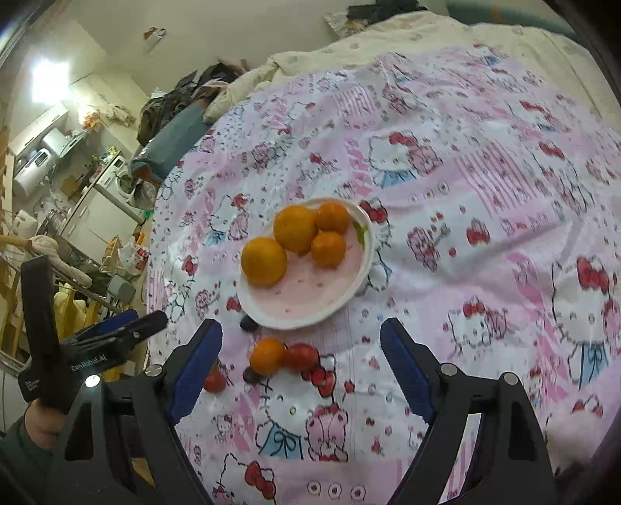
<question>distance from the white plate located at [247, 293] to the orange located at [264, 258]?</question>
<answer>5.8 cm.</answer>
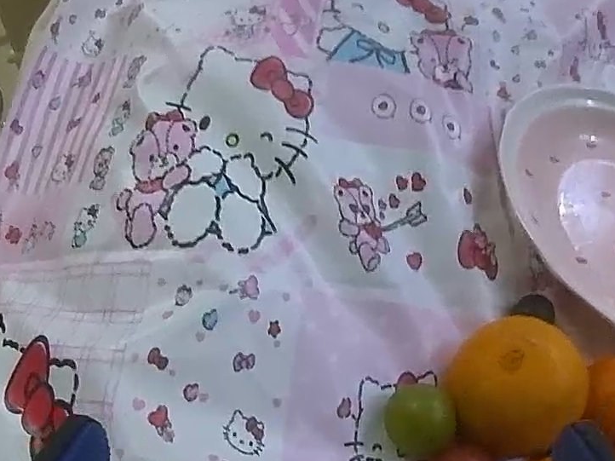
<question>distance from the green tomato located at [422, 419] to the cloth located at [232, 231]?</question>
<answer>11.9 cm.</answer>
